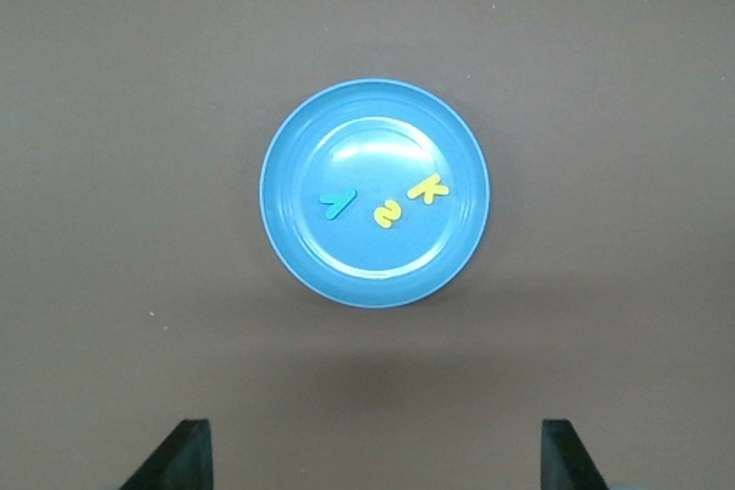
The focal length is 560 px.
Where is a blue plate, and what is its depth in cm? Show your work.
Position in the image: (375, 183)
Endpoints: (260, 193), (489, 193)
Apparent span = 489 - 260 = 229 px
Real span ~ 19.7 cm
Distance = focal length * real span / apparent span = 560 * 19.7 / 229 = 48.2 cm
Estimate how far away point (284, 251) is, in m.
0.484
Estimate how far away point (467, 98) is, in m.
0.499
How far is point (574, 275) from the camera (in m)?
0.511
